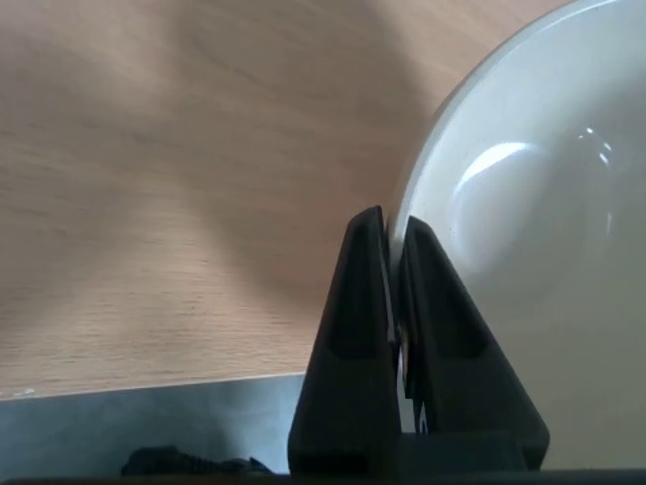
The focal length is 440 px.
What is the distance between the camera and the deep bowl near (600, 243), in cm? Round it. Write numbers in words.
Sixteen centimetres.
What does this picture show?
A black two-fingered gripper is closed around the rim of a white bowl over a wooden surface.
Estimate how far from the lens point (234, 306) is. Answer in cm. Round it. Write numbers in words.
Fourteen centimetres.
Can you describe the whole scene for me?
A shiny white bowl sits on the right, its rim held between two black gripper fingers. Beneath it is a light brown wood-grain surface with soft shadows across it. Past the edge of the wood, at the bottom left, there is a grey-blue area with something dark on it.
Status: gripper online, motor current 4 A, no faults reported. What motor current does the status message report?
The reported motor current is 4 A.
